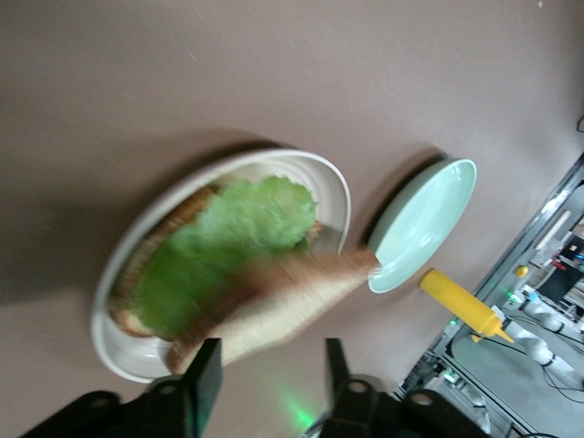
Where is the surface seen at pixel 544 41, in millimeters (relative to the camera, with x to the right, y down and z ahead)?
(309, -225, 435)

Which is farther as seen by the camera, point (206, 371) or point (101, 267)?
point (101, 267)

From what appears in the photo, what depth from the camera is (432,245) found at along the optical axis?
1.749ft

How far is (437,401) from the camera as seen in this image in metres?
0.105

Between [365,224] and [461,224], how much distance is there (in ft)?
1.175

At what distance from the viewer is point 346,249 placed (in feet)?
1.317

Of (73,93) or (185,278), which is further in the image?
(185,278)

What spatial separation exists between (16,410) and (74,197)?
15.4 cm

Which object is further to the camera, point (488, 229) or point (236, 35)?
point (488, 229)

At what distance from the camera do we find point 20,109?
0.138m

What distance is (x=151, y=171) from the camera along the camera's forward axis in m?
0.190

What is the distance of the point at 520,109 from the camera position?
520 millimetres

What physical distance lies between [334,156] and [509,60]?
0.905 feet

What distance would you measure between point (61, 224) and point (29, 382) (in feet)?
0.381

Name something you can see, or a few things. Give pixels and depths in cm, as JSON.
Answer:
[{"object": "lettuce", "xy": [228, 237], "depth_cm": 18.7}, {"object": "top slice", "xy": [292, 301], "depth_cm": 18.8}]

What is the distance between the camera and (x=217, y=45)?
0.574ft

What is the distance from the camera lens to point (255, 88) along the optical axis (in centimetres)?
20.4

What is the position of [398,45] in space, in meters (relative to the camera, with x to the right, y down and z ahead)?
(0.077, -0.133, 0.263)
